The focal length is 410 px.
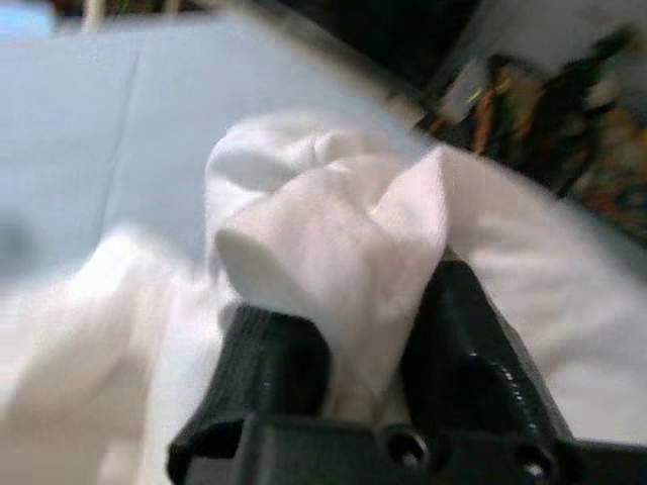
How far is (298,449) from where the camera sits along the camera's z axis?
0.054m

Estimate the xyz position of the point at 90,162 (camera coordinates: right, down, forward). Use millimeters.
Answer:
(-165, -54, 293)

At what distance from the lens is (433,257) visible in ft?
0.214

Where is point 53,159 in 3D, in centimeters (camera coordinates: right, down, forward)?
(-18.4, -5.4, 28.1)

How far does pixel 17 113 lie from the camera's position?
29.7cm

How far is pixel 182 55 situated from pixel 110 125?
18.0cm

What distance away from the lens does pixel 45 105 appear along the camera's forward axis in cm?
31.5

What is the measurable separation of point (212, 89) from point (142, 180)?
181mm

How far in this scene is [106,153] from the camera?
30.6 cm

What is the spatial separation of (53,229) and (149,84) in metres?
0.211

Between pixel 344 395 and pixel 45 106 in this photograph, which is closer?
pixel 344 395

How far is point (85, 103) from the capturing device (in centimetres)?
33.7

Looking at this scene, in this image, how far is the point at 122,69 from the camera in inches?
15.58

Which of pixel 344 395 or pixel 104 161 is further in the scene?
pixel 104 161

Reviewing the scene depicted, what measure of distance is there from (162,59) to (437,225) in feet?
1.503

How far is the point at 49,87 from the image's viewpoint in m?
0.332

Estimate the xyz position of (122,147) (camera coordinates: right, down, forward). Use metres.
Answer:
(-0.154, -0.070, 0.318)

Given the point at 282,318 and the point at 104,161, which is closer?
the point at 282,318

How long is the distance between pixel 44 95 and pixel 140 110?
2.71 inches

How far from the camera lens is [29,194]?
0.253 meters

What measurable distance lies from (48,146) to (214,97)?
0.596 ft
